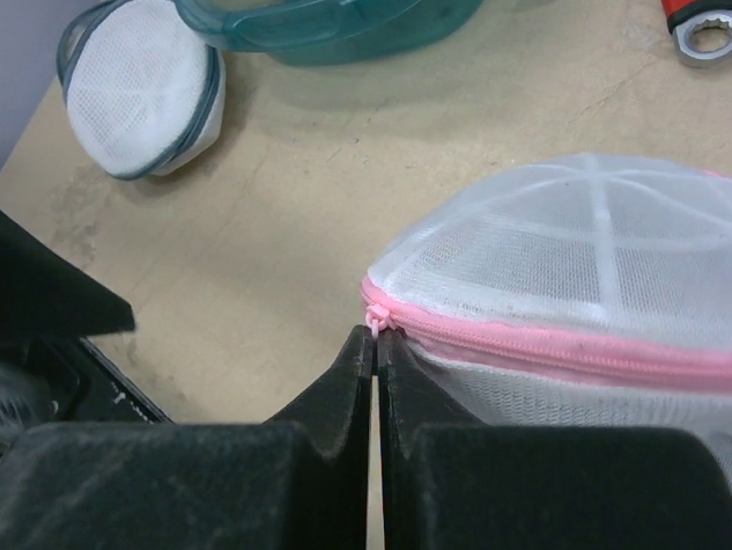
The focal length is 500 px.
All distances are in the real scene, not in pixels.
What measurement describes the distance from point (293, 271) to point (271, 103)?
0.504 ft

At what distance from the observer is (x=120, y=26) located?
0.448 m

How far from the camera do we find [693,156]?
25.5 centimetres

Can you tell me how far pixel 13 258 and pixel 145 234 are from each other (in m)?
0.254

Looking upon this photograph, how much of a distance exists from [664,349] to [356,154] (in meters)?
0.281

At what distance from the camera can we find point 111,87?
455 mm

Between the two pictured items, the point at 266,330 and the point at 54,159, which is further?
the point at 54,159

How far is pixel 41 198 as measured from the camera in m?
0.544

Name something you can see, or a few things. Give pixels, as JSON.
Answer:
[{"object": "mesh", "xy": [620, 264]}]

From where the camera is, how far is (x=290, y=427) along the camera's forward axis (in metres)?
0.035

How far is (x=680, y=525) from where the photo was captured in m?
0.029

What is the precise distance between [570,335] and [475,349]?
0.85 inches

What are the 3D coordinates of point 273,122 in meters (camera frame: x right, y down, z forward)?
(-0.074, -0.123, 0.409)

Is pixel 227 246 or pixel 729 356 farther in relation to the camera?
pixel 227 246

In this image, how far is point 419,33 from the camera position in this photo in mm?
344

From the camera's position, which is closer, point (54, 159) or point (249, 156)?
point (249, 156)

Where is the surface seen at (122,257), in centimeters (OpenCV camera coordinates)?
(-21.7, -1.5, 45.1)

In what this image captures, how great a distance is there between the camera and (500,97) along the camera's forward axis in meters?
0.319
